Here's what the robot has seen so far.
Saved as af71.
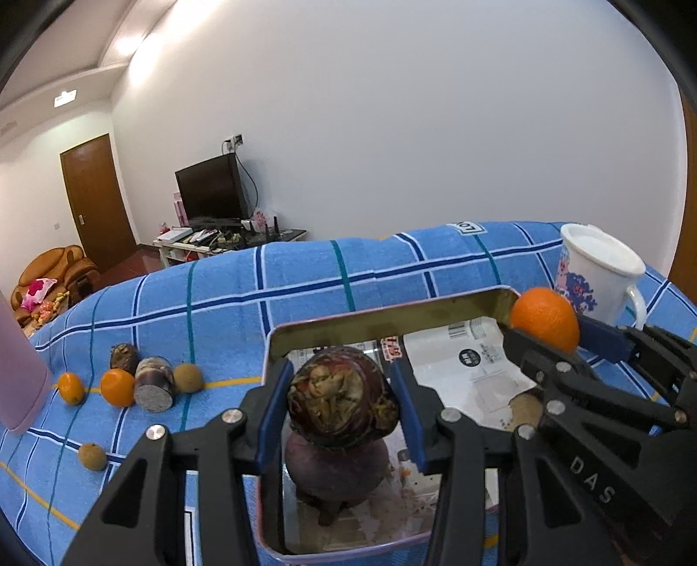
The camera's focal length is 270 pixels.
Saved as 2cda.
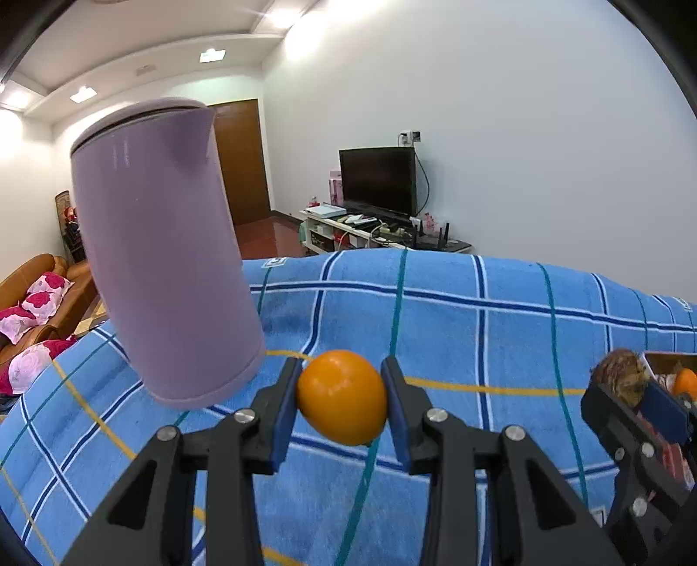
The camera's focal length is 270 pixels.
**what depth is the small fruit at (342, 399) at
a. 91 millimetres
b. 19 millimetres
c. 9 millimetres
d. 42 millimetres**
a

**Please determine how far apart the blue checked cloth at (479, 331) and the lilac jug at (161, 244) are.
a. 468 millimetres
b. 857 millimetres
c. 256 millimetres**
c

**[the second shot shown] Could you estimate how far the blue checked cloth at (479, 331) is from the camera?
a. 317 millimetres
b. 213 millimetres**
b

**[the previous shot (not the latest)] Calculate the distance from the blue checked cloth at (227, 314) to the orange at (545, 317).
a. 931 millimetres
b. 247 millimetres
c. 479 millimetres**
b

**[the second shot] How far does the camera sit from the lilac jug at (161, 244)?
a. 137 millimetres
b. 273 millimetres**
a

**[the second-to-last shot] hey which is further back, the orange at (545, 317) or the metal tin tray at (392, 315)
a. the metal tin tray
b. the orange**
a

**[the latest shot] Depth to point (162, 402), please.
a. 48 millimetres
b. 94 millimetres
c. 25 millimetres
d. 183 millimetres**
d

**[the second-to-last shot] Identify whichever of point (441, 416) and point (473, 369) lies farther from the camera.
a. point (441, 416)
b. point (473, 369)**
b

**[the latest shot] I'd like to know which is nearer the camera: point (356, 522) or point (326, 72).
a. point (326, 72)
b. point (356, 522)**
b

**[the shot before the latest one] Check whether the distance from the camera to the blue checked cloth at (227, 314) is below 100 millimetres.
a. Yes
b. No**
b

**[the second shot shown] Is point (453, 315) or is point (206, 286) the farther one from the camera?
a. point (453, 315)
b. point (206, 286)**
a

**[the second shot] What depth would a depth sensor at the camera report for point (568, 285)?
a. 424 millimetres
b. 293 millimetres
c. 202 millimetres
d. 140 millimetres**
c

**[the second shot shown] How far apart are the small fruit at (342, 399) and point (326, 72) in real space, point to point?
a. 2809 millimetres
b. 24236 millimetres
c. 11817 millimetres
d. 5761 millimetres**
a

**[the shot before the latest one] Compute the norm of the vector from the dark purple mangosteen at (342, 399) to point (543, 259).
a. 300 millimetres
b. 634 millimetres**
a

